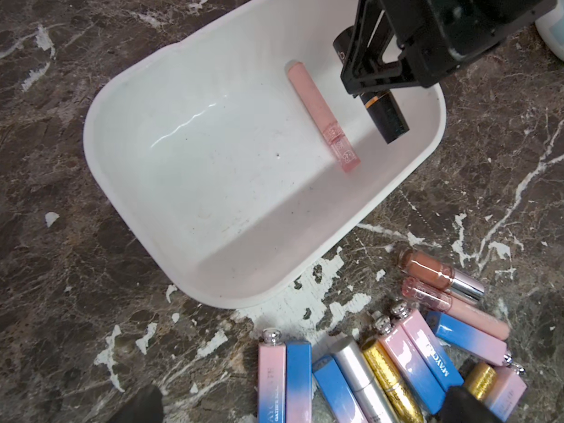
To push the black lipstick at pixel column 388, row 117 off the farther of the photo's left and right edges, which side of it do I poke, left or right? right
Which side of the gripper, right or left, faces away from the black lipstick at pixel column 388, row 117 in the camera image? left
